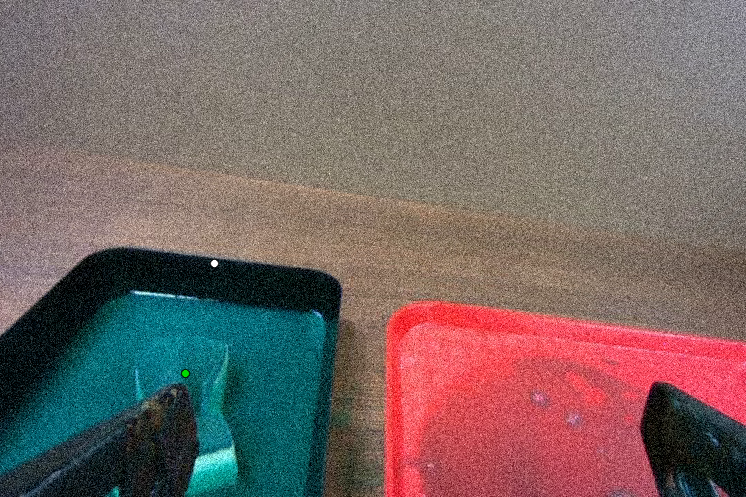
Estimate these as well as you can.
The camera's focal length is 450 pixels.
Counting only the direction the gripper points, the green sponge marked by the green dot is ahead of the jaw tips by 13.2 centimeters.
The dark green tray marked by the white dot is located 29.5 centimeters from the end effector's fingertips.
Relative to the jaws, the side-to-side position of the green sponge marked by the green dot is 13.7 centimeters to the left.
